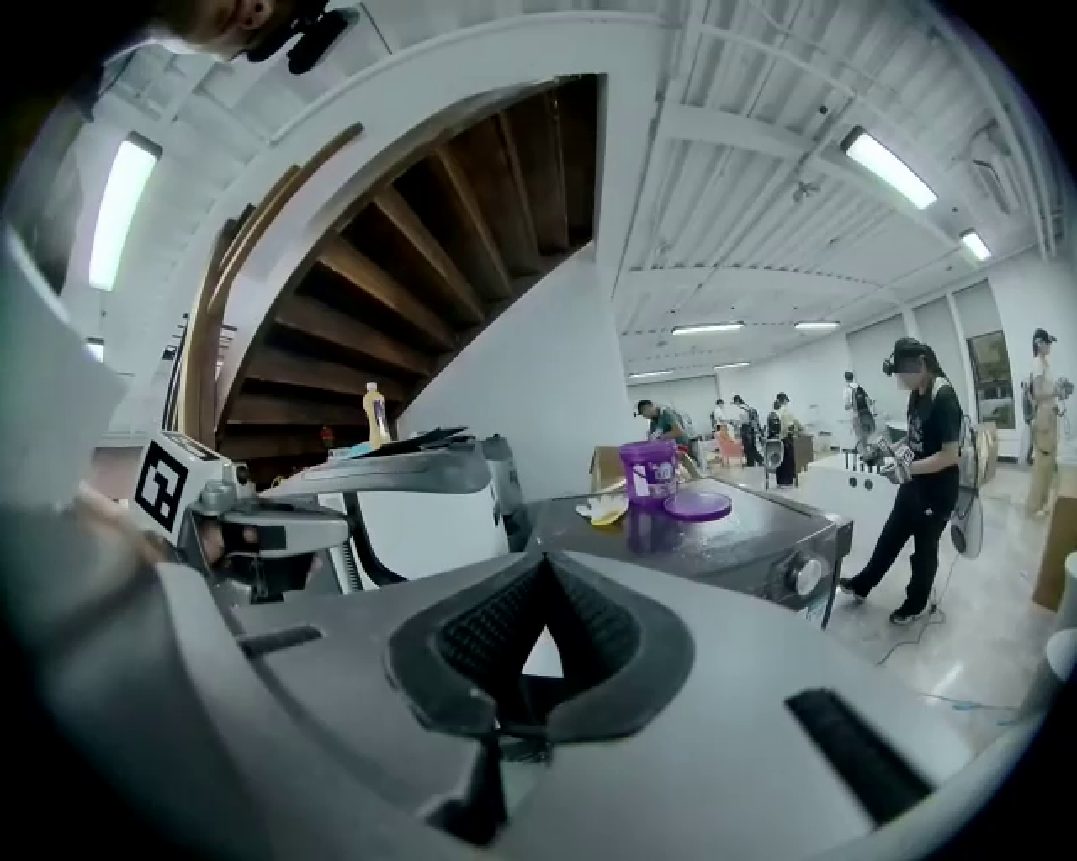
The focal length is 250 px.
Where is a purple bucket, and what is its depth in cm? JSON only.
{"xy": [648, 461], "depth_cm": 63.1}
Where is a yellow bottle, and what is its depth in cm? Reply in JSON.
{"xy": [372, 402], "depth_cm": 69.6}
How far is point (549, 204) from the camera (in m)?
1.190
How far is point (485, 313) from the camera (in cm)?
173.7
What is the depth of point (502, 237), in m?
1.262
